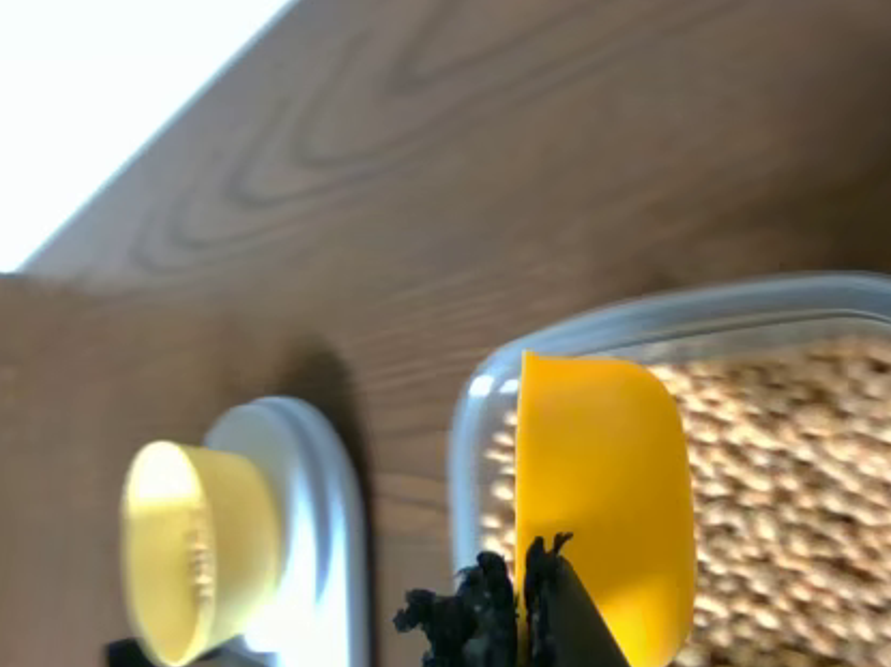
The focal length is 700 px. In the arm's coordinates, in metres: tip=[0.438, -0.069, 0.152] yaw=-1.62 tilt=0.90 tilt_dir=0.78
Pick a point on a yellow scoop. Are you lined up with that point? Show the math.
Yellow scoop: at (602, 477)
Where the gripper would land if lowered straight down: (606, 598)
Gap right in the picture ≈ 0.001 m
Gap up in the picture ≈ 0.020 m
Picture right, in the arm's axes = (cos(yaw), sin(yaw)) = (cos(-1.62), sin(-1.62)) = (-0.049, -0.999)
Picture up, in the arm's axes = (-sin(yaw), cos(yaw)) = (0.999, -0.049)
Move = gap right · picture right + gap up · picture up = 0.001 · (-0.049, -0.999) + 0.020 · (0.999, -0.049) = (0.020, -0.002) m
Target = tip + move = (0.438, -0.069) + (0.020, -0.002) = (0.458, -0.071) m
Distance to move = √(0.020² + (-0.002)²) = 0.02010 m
Lined up (within 0.02 m)? 0.02010 ≥ 0.02, so no
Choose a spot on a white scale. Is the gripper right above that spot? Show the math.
White scale: at (301, 653)
Where the gripper would land if lowered straight down: (606, 598)
Gap right in the picture ≈ -0.292 m
Gap up in the picture ≈ -0.086 m
Picture right, in the arm's axes = (cos(yaw), sin(yaw)) = (cos(-1.62), sin(-1.62)) = (-0.049, -0.999)
Picture up, in the arm's axes = (-sin(yaw), cos(yaw)) = (0.999, -0.049)
Move = gap right · picture right + gap up · picture up = -0.292 · (-0.049, -0.999) + (-0.086) · (0.999, -0.049) = (-0.072, 0.296) m
Target = tip + move = (0.438, -0.069) + (-0.072, 0.296) = (0.366, 0.227) m
Distance to move = √((-0.072)² + 0.296²) = 0.305 m
Lined up (within 0.02 m)? 0.305 ≥ 0.02, so no
